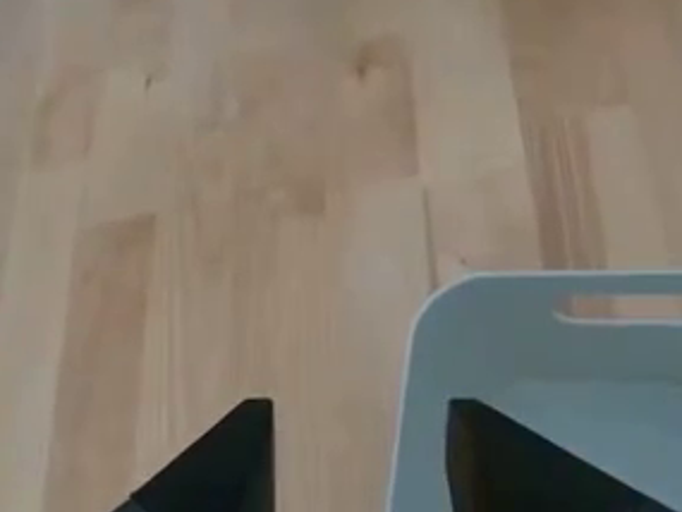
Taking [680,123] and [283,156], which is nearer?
[680,123]

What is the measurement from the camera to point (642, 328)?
25.8 cm

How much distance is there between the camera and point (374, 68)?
1.319ft

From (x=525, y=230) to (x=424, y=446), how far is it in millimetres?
125

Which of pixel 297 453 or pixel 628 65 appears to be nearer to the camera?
pixel 297 453

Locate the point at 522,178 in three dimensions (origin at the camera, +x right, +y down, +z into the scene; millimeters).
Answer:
(78, -33, 346)

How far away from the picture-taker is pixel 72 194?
0.43 metres

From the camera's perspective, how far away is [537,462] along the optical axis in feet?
0.27

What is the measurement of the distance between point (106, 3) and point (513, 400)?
14.37 inches

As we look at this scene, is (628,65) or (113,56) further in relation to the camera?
(113,56)

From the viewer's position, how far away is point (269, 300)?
0.36 m

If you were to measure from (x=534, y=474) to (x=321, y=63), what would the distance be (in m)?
0.36

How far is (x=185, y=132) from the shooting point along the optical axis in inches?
16.64

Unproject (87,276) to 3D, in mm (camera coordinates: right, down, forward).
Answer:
(-132, 11, 396)

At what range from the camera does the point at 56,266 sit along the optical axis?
406 mm

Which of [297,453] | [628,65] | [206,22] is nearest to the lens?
[297,453]

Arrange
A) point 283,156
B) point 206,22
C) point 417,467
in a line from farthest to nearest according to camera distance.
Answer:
point 206,22 → point 283,156 → point 417,467

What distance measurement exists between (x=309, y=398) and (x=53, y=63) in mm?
295

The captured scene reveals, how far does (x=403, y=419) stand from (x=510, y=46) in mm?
221

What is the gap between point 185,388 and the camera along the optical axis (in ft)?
1.14

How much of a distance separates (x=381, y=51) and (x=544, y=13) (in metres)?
0.08

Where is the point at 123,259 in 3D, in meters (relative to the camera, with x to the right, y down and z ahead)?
(-0.112, 0.002, 0.394)

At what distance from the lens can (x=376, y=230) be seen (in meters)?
0.36
